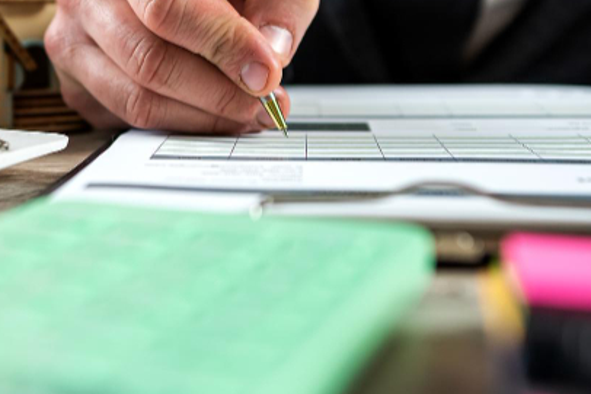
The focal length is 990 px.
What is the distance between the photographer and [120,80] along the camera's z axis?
0.58 metres

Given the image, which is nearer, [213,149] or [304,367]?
[304,367]

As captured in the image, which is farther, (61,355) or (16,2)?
(16,2)

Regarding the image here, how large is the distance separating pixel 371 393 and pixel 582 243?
74 mm

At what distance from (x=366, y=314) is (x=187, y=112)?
334 mm

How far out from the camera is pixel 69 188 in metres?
0.41

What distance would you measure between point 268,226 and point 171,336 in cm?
10

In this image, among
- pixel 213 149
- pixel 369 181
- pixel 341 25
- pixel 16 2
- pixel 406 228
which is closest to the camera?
pixel 406 228

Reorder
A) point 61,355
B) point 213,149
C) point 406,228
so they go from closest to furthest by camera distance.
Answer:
point 61,355
point 406,228
point 213,149

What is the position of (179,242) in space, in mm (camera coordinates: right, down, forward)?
(-36, 14, 305)

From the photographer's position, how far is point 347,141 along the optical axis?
54 cm

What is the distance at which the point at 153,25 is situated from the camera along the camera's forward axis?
0.53 metres

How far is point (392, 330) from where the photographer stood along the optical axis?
290 mm

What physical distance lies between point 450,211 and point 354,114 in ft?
0.99

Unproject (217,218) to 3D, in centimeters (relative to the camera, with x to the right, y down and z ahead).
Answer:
(-3, 1, 33)

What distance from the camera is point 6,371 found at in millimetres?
200

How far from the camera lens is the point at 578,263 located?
0.25 meters

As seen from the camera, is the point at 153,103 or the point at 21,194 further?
the point at 153,103

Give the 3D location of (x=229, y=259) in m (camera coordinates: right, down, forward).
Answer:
(-0.02, 0.02, 0.29)

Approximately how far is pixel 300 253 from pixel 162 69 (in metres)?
0.28

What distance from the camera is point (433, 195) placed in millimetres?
399

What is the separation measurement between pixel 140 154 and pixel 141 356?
29cm

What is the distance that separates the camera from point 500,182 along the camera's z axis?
42cm
